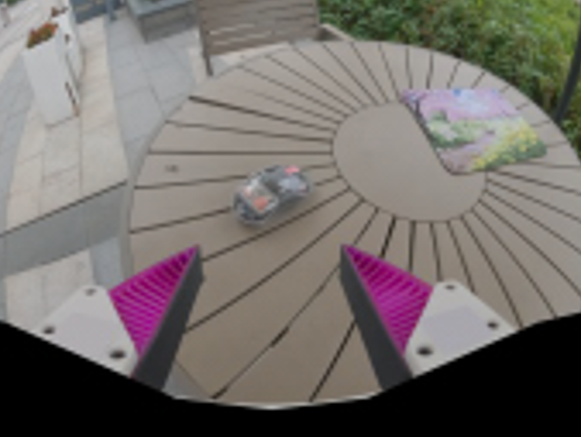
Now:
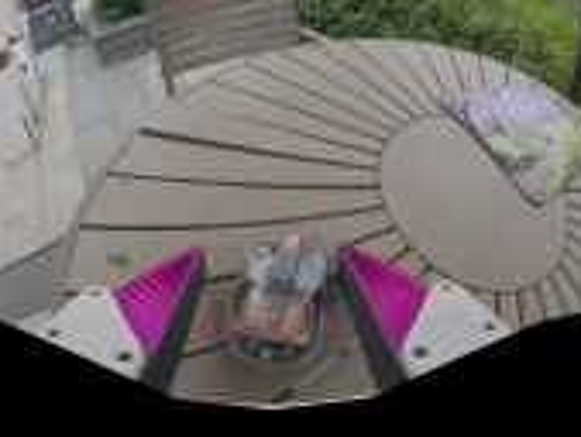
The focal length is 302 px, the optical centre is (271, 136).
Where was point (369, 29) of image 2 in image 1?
[394, 24]
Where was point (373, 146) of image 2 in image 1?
[338, 118]
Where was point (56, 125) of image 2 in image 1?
[98, 92]
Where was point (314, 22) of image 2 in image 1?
[345, 13]
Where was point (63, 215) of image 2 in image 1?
[101, 171]
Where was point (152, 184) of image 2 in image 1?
[197, 130]
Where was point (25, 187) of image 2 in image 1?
[65, 146]
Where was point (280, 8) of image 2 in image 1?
[306, 5]
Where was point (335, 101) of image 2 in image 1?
[322, 88]
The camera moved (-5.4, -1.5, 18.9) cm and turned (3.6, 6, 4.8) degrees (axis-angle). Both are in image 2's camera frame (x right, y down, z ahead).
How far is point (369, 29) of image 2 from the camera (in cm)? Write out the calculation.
Same point in image 1: (394, 24)
Lens distortion: too large to triangulate
Depth by eye ≈ 201.9 cm
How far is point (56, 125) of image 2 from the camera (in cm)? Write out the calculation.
Same point in image 1: (98, 92)
Lens distortion: too large to triangulate
Depth by eye ≈ 191.6 cm
